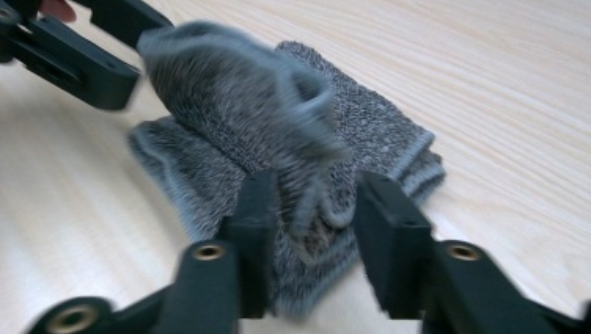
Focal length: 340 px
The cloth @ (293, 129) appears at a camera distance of 12 centimeters.
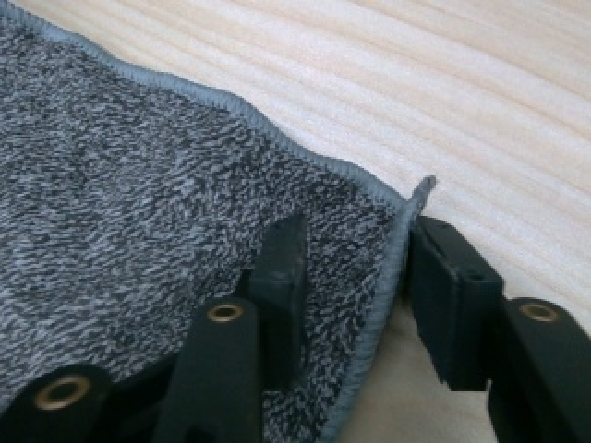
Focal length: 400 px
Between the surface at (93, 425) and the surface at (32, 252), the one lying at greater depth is the surface at (32, 252).
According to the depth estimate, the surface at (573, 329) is 6 centimeters from the camera.
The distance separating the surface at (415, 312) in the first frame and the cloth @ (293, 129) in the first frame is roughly 7 centimeters.
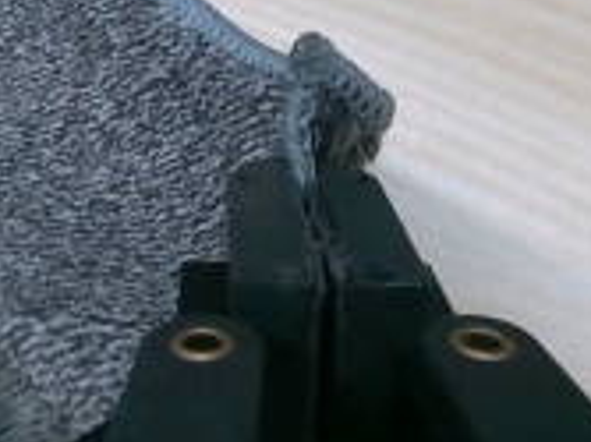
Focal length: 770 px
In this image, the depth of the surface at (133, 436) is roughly 6 centimeters.
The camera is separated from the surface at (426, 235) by 20 centimeters.
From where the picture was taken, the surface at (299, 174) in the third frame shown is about 12 centimeters away.
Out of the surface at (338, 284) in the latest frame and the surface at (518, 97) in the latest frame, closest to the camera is the surface at (338, 284) in the latest frame.
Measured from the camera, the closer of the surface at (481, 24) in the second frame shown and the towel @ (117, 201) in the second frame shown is the towel @ (117, 201) in the second frame shown.
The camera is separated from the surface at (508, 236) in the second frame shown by 11 centimeters.
